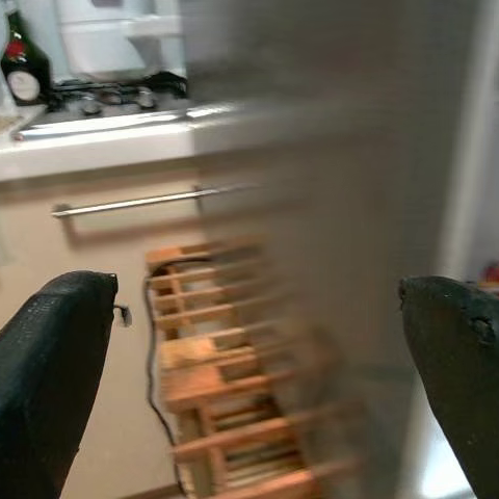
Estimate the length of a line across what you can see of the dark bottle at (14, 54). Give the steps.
Actual size ≈ 7.6 cm
Opposite edges: (1, 60), (37, 46)
Size in pixels = sqrt((37 - 1)^2 + (60 - 46)^2) = 39 px
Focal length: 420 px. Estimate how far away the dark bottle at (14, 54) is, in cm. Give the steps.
Distance = focal length * actual size / size in pixels = 420 * 7.6 / 39 = 81.8 cm
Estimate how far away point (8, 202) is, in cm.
54.8
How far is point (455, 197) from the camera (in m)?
0.129
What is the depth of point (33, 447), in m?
0.062
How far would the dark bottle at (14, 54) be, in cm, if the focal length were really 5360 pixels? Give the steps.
Distance = focal length * actual size / size in pixels = 5360 * 7.6 / 39 = 1044.5 cm
